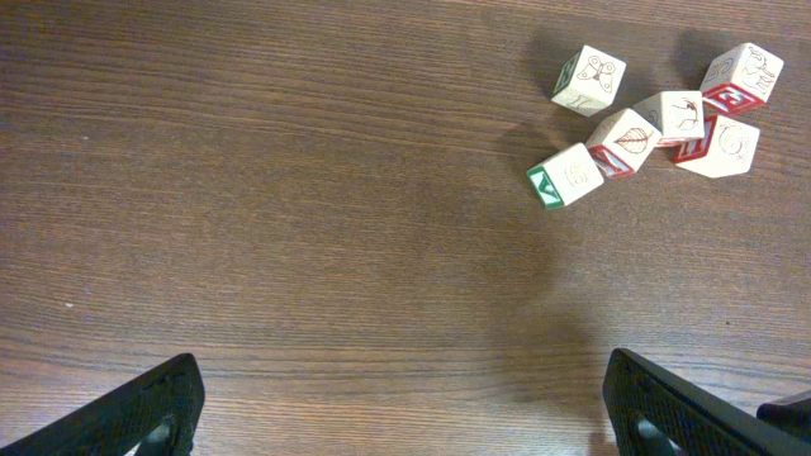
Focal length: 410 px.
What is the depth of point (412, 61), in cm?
28.2
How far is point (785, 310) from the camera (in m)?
0.30
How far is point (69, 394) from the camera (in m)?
0.26
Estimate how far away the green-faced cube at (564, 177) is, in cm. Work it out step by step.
Real size ≈ 3.9 cm
Edge pixels: (537, 193), (592, 162)
Size in the image = √((592 − 537)² + (193 − 162)²) = 63 px
Depth = focal length × real size ÷ size in the image = 410 × 3.9 ÷ 63 = 25.4 cm
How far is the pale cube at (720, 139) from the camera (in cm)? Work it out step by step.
Real size ≈ 4.0 cm
Edge pixels: (707, 176), (728, 118)
Size in the image = √((728 − 707)² + (176 − 118)²) = 62 px
Depth = focal length × real size ÷ size in the image = 410 × 4.0 ÷ 62 = 26.5 cm
